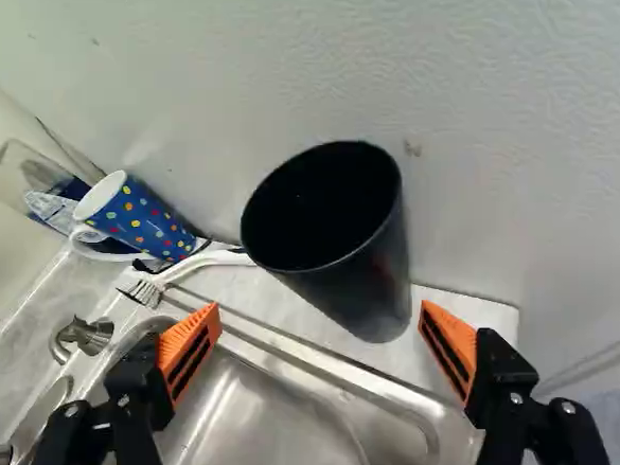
How far is the surface at (216, 410) from me, looking through this camera, in inches? Tell me briefly.
Depth: 17.7 inches.
Which is at less depth: the surface at (218, 425) or the surface at (468, 52)? Tell me briefly.
The surface at (468, 52), it seems.
How far away does the surface at (142, 12) sit from the point where this was shot, in inches? Tell me briefly.
Roughly 5.6 inches.
When you look at this picture and think about how far things are from the camera, which would you say is nearer, the surface at (230, 302) or the surface at (520, 422)? Answer in a sentence.
The surface at (520, 422) is closer to the camera.
Could you estimate how far the surface at (565, 339) is from the camera, in inches? Tell me briefly.
8.5 inches from the camera.
